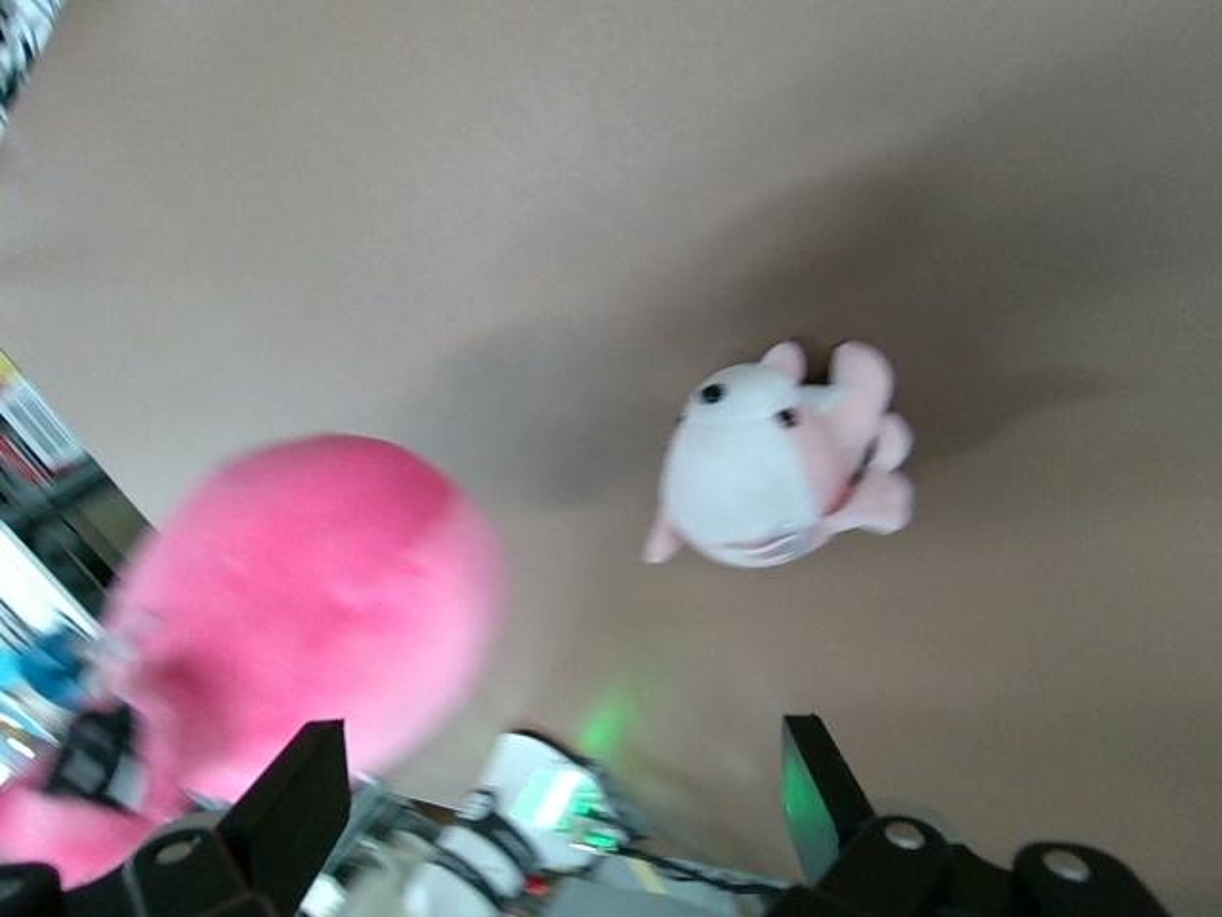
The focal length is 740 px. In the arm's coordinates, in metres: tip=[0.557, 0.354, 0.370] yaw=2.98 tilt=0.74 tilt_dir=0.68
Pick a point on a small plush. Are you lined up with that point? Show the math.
Small plush: pixel (783, 463)
Going straight down, the gripper lands at: (922, 227)
Gap right in the picture ≈ -0.021 m
Gap up in the picture ≈ -0.082 m
Picture right, in the arm's axes = (cos(yaw), sin(yaw)) = (cos(2.98), sin(2.98)) = (-0.987, 0.161)
Picture up, in the arm's axes = (-sin(yaw), cos(yaw)) = (-0.161, -0.987)
Move = gap right · picture right + gap up · picture up = -0.021 · (-0.987, 0.161) + (-0.082) · (-0.161, -0.987) = (0.034, 0.078) m
Target = tip + move = (0.557, 0.354) + (0.034, 0.078) = (0.591, 0.432) m
Distance to move = √(0.034² + 0.078²) = 0.085 m
Lined up (within 0.02 m)? 0.085 ≥ 0.02, so no
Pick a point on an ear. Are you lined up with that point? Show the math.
Ear: pixel (791, 354)
Going straight down, the gripper lands at: (922, 227)
Gap right in the picture ≈ -0.060 m
Gap up in the picture ≈ -0.090 m
Picture right, in the arm's axes = (cos(yaw), sin(yaw)) = (cos(2.98), sin(2.98)) = (-0.987, 0.161)
Picture up, in the arm's axes = (-sin(yaw), cos(yaw)) = (-0.161, -0.987)
Move = gap right · picture right + gap up · picture up = -0.060 · (-0.987, 0.161) + (-0.090) · (-0.161, -0.987) = (0.074, 0.079) m
Target = tip + move = (0.557, 0.354) + (0.074, 0.079) = (0.631, 0.433) m
Distance to move = √(0.074² + 0.079²) = 0.108 m
Lined up (within 0.02 m)? 0.108 ≥ 0.02, so no
